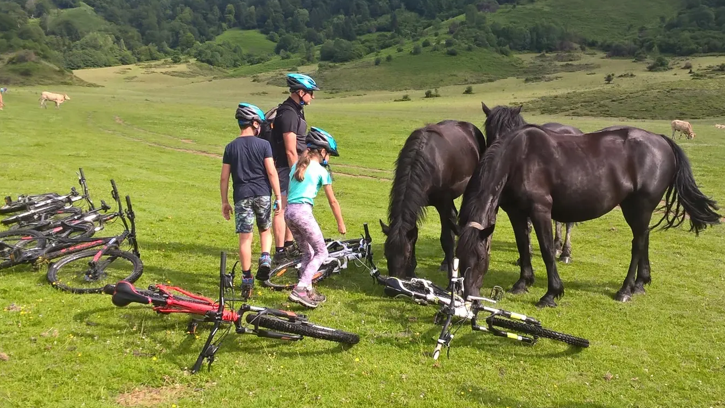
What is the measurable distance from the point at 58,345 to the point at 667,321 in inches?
316

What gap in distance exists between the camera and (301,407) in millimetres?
5347

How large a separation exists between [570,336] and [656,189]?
3.84 metres

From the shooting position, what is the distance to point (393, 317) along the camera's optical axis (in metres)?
7.62

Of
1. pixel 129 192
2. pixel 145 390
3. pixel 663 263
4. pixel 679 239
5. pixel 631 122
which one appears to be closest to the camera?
pixel 145 390

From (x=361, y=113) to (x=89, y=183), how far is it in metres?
38.3

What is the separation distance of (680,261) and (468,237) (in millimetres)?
6895

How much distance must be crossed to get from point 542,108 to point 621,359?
57953mm

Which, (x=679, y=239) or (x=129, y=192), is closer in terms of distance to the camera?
(x=679, y=239)

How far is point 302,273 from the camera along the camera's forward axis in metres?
7.83

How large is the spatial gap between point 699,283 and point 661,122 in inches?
1672

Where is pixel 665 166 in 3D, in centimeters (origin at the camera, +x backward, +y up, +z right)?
(-896, 63, 513)

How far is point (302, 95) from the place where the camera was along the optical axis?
8.67 meters

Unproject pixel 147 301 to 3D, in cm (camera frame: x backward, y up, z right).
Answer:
(-631, -107, -236)

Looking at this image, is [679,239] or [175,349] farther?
[679,239]

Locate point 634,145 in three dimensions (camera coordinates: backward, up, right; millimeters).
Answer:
(-8891, 982, 4548)

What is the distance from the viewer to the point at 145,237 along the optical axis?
11550 millimetres

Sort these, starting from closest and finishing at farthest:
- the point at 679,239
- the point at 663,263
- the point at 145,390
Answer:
1. the point at 145,390
2. the point at 663,263
3. the point at 679,239

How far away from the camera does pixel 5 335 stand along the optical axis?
6.69 metres

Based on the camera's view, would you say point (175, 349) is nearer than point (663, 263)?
Yes

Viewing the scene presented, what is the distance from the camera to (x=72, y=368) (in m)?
5.96

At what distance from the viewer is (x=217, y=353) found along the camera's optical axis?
20.9 ft

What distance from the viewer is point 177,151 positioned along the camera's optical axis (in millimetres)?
27365
